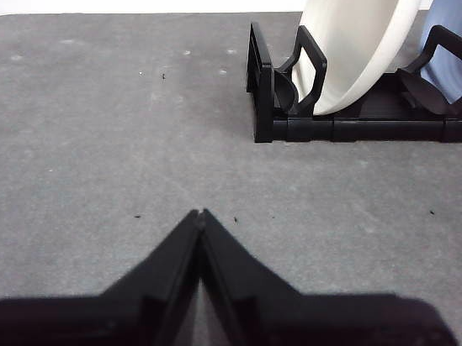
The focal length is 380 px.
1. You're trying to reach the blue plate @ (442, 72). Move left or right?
I'm going with right.
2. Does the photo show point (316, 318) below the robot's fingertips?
Yes.
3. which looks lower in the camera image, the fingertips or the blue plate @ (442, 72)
The fingertips are lower in the camera image.
